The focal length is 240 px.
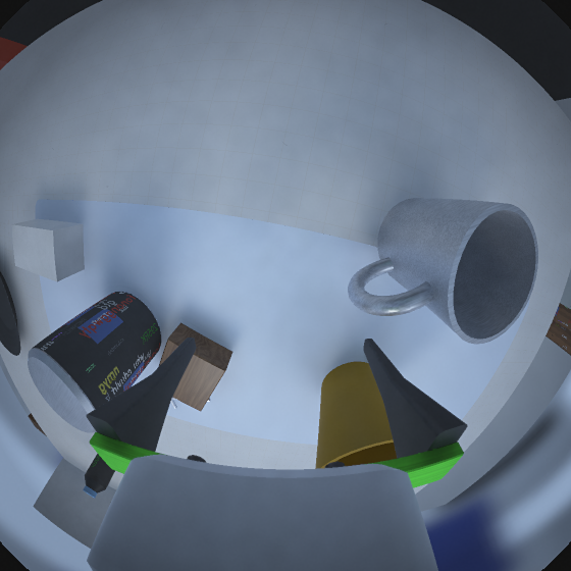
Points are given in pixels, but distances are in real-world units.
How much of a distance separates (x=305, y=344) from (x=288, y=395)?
6.4 cm

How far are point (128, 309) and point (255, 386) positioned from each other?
13.6 centimetres

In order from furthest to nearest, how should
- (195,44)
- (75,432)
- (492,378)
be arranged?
(75,432) > (492,378) > (195,44)

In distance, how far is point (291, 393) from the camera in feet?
0.713

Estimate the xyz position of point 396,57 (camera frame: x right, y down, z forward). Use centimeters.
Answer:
(8.9, -18.3, 11.3)

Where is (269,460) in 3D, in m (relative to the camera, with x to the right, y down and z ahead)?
(-0.022, 0.240, 0.266)

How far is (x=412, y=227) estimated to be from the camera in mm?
117

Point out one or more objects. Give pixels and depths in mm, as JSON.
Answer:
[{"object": "can", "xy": [95, 356], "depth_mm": 114}, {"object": "mug", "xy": [434, 257], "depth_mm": 92}, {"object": "cup", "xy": [353, 418], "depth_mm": 136}, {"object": "bottle", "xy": [99, 475], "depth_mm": 264}, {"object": "block", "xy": [199, 368], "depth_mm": 176}]

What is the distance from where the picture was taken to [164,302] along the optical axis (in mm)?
188

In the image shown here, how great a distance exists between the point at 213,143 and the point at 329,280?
13.5 centimetres

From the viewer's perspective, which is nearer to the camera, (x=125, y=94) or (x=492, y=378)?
(x=125, y=94)

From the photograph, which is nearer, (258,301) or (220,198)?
(220,198)

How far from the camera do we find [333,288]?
7.09 inches

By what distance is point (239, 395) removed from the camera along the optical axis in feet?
0.724

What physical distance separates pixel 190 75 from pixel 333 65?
4.35 inches

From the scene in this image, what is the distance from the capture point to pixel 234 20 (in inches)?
4.12

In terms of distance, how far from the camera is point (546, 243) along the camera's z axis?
155 millimetres

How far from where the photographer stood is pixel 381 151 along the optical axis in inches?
5.68
